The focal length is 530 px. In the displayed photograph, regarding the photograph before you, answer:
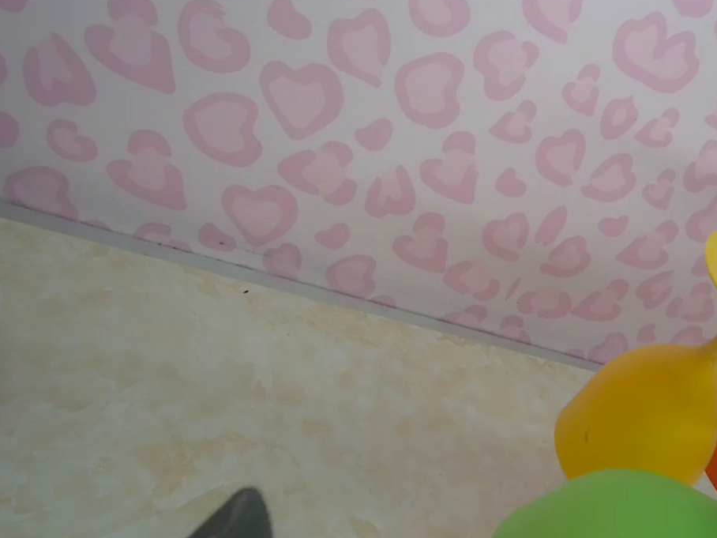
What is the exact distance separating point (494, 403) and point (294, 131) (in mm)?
341

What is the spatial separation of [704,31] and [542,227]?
0.855 ft

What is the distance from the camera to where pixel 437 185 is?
22.23 inches

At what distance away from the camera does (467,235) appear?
0.601m

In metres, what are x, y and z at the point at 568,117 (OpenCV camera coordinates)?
(0.216, -0.147, 0.508)

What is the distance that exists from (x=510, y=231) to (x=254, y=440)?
1.067 feet

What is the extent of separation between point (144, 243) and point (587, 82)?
471 mm

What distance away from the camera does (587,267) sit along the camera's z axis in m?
0.624

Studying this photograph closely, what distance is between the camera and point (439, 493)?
0.491 metres

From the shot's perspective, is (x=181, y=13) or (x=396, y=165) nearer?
(x=181, y=13)

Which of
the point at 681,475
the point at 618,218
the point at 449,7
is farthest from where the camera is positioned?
the point at 618,218

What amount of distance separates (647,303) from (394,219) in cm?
36.7

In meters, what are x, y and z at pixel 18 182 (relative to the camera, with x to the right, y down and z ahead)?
(-0.301, -0.081, 0.586)

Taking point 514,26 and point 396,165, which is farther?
point 396,165

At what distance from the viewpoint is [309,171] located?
22.13 inches

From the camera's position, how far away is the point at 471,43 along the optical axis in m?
0.473

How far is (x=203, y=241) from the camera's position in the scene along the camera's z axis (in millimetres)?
618

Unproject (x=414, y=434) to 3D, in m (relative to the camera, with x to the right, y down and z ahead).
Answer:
(0.058, 0.147, 0.526)

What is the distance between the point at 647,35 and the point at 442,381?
1.306 feet

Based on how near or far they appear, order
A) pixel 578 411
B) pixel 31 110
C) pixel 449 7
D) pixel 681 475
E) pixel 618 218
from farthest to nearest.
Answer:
pixel 618 218 → pixel 31 110 → pixel 449 7 → pixel 578 411 → pixel 681 475

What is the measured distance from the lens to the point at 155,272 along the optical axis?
0.571 metres

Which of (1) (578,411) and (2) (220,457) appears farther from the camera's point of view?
(2) (220,457)

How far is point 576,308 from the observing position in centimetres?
66.5
